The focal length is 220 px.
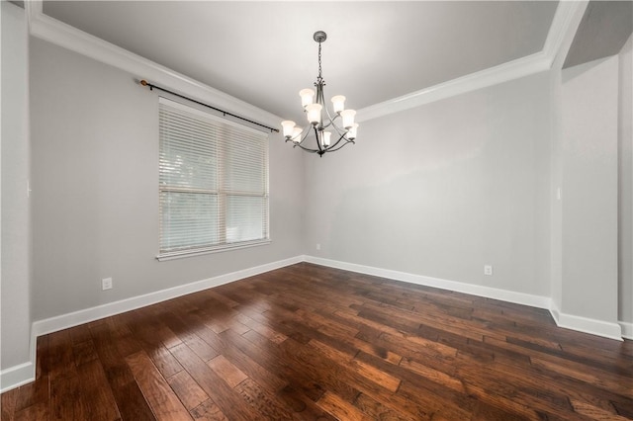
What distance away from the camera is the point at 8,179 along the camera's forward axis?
1357mm

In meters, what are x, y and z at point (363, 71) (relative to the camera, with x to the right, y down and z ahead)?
(0.58, -1.71, 2.72)

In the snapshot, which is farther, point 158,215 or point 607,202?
point 158,215

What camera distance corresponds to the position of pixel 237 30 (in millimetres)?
2088

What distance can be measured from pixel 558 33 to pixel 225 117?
379 cm

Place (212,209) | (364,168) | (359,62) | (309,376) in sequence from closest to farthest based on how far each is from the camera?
(309,376)
(359,62)
(212,209)
(364,168)

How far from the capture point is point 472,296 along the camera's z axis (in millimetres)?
2785

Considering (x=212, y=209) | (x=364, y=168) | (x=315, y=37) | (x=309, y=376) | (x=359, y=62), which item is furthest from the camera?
(x=364, y=168)

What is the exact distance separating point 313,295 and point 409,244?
1.65 meters

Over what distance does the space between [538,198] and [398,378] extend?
2565 millimetres

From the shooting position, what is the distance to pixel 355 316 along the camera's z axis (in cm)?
227

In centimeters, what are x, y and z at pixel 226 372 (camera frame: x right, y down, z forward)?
(-61, 110, 150)

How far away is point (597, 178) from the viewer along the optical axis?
77.8 inches

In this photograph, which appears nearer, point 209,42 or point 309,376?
point 309,376

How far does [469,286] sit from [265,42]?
147 inches

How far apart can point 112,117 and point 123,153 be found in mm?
378

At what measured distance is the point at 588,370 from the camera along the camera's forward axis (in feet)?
4.97

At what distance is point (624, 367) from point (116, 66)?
5070 mm

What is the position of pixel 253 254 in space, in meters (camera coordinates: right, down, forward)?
(-1.05, 0.74, 3.70)

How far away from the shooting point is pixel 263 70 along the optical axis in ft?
8.84

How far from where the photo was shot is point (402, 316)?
2281 mm

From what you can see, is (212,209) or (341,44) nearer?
(341,44)

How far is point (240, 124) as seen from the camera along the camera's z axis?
3477 mm
